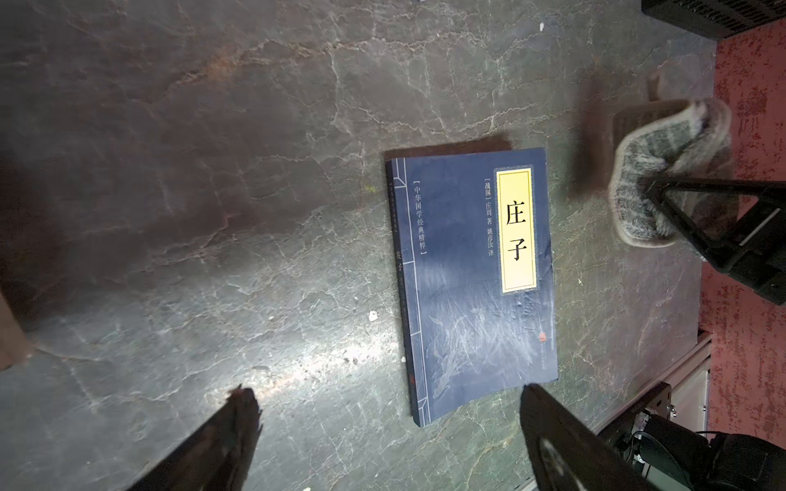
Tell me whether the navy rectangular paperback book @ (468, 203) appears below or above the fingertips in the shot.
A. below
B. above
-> B.
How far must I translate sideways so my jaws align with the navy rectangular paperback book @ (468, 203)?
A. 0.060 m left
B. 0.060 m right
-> B.
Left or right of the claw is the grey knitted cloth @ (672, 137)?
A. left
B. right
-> B.
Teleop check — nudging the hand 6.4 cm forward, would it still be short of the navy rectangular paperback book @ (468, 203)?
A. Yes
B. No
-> A.
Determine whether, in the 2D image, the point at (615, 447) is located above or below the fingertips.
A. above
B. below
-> B.
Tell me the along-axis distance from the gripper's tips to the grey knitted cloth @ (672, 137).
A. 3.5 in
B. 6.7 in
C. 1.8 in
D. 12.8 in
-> B.
